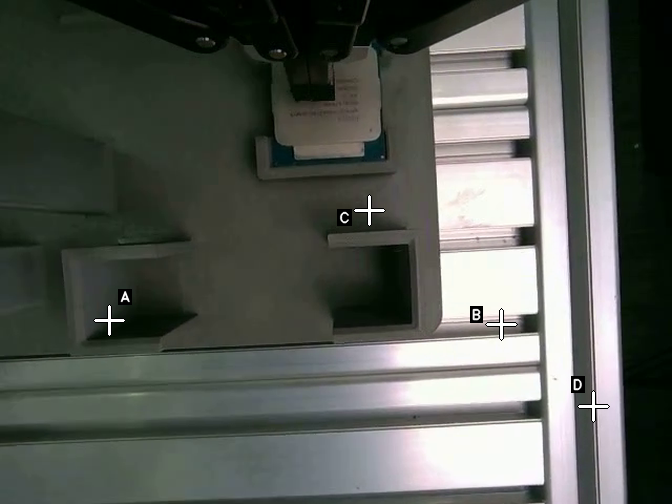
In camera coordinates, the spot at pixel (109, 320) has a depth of 6.3 inches.
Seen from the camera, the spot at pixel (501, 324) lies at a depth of 7.6 inches.
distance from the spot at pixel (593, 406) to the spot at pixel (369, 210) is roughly 5.4 inches
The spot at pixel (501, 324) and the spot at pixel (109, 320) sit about 6.6 inches from each other.
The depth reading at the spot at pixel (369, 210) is 7.2 inches.
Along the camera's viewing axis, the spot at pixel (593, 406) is 7.5 inches out.
